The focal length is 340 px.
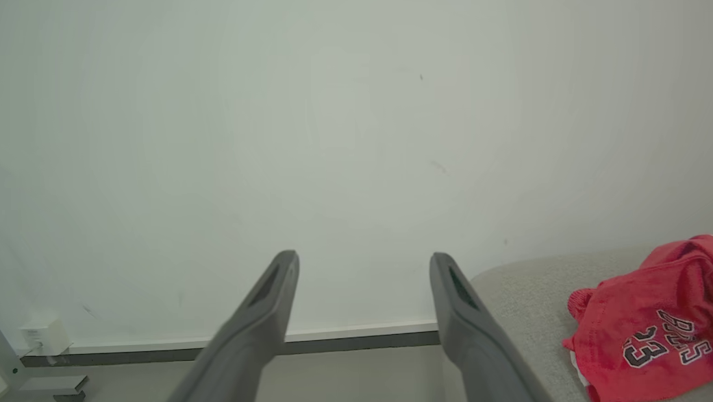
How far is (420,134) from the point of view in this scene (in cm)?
63.2

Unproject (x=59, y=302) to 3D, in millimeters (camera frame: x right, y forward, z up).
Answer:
(-757, 830, -257)

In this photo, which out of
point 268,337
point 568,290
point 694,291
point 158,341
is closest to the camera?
point 268,337

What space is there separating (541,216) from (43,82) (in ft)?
3.288

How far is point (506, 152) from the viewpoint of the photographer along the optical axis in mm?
625

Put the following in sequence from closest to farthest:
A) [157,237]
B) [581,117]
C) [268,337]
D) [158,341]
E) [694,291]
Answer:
[268,337]
[694,291]
[581,117]
[157,237]
[158,341]

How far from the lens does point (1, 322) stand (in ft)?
2.835

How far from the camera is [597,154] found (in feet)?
1.994

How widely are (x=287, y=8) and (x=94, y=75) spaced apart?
0.385m

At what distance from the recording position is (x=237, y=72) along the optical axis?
62.9 centimetres

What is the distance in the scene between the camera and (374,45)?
0.595 meters

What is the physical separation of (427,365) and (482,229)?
33.1cm

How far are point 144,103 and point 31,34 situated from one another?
0.762 ft

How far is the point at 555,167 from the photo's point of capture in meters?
0.623

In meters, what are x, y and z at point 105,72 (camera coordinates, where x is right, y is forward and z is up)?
(-0.462, 0.649, 0.236)

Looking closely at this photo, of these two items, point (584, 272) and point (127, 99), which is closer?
point (584, 272)

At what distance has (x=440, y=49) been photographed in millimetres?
587

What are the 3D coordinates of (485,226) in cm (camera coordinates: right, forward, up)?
(26.4, 67.3, -5.1)

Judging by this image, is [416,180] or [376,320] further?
[376,320]

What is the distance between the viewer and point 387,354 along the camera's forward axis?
76.6 cm

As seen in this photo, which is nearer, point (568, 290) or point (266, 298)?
point (266, 298)

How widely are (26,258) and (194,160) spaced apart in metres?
0.537

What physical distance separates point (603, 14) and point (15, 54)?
1.045m
